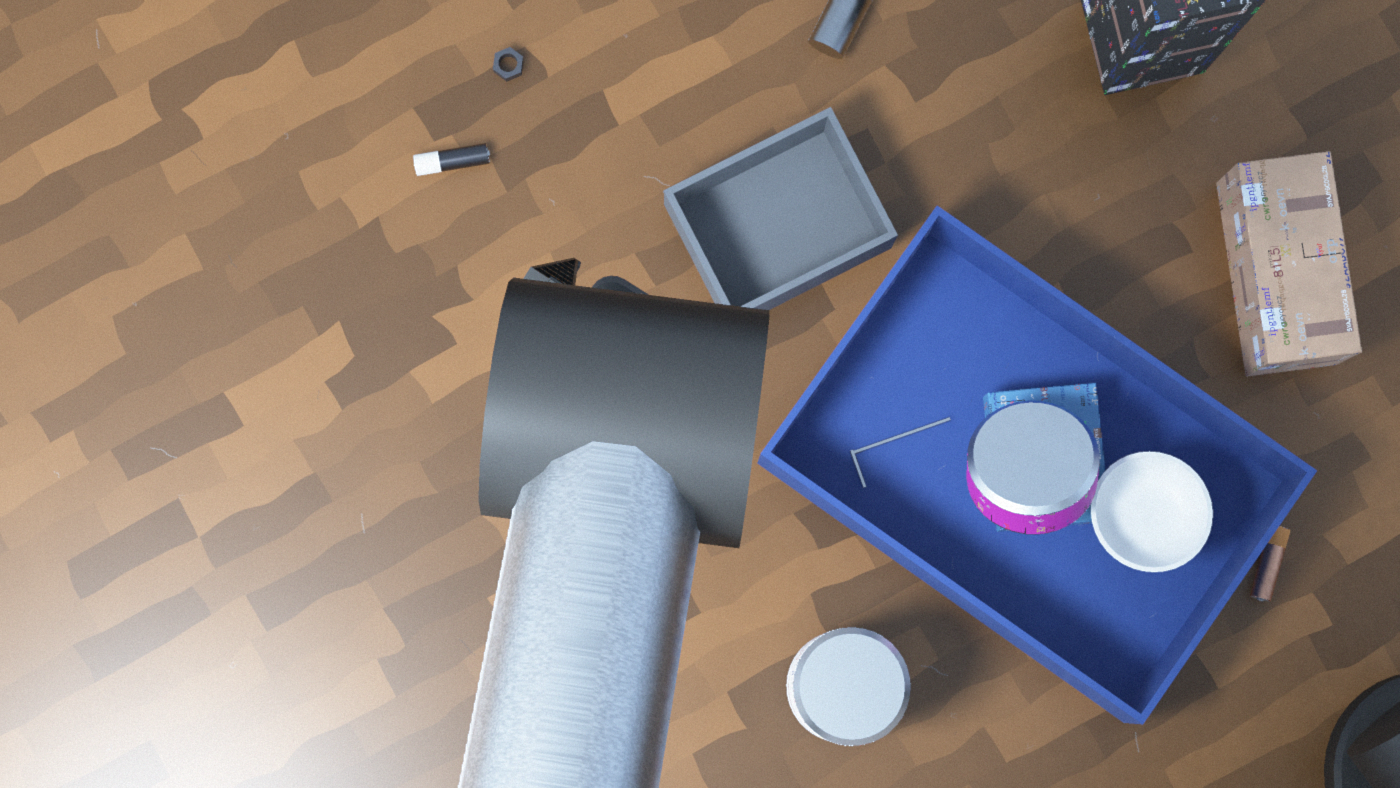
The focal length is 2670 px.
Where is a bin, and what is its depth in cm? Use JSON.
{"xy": [780, 216], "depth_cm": 181.4}
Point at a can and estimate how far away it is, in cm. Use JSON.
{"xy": [1032, 467], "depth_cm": 171.4}
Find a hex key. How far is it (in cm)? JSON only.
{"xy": [889, 440], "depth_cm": 179.5}
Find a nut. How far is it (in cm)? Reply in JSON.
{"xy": [503, 55], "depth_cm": 182.1}
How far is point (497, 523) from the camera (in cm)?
179.4
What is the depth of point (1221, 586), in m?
1.744
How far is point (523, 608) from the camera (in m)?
1.122
